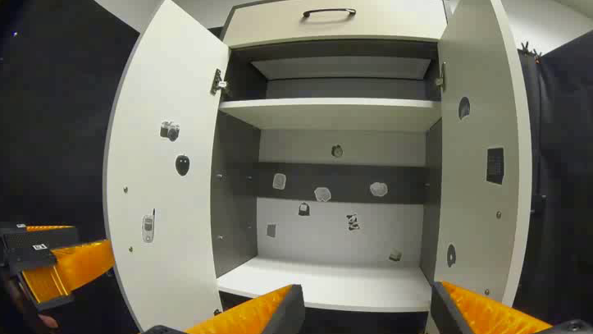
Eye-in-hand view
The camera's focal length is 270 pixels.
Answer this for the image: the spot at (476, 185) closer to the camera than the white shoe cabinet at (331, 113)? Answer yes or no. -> Yes.
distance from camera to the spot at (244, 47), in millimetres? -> 530 mm.
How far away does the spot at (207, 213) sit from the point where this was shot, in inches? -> 20 in.
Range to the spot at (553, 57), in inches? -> 28 in.
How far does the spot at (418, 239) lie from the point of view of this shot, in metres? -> 0.66 m.
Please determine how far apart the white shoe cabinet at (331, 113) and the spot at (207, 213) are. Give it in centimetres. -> 35 cm.
